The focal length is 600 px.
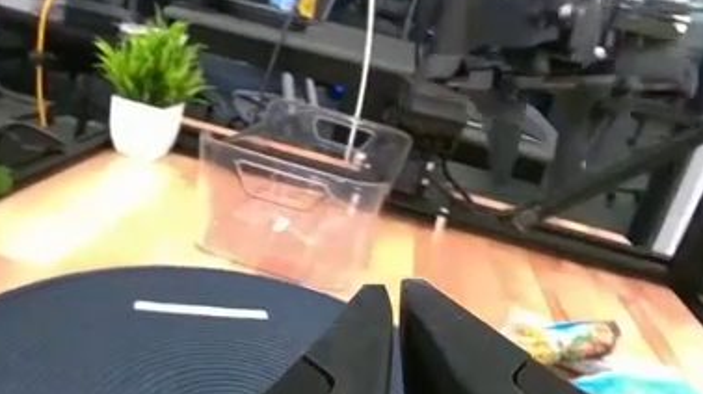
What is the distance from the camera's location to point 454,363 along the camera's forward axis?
7.3 centimetres

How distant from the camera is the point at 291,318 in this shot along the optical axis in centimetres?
46.7

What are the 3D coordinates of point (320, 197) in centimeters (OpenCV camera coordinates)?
(-2.6, 0.1, 49.9)

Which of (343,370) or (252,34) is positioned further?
(252,34)

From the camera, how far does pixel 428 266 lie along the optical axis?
0.635 m

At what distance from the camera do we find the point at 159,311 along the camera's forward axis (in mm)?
429

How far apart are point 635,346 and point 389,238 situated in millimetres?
266

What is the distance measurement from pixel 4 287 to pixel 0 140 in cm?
26.8

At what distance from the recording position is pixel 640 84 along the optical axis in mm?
385

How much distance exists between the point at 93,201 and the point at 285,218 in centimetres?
20.7

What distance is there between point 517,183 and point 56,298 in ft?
2.748

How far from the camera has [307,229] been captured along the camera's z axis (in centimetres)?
51.3

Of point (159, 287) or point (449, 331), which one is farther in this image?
point (159, 287)

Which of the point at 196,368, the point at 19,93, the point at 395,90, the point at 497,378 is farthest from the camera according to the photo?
the point at 19,93

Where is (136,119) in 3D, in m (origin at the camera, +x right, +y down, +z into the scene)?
(-0.255, -0.091, 0.702)

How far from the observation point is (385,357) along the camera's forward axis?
0.243ft

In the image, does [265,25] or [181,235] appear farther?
[265,25]

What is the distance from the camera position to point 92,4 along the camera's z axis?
204.4 cm

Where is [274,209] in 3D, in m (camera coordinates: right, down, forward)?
(-0.066, 0.010, 0.510)

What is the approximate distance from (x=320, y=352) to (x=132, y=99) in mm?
691

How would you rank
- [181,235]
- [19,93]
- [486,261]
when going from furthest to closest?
[19,93], [486,261], [181,235]

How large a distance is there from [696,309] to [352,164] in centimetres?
43.7

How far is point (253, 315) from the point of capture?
458 mm
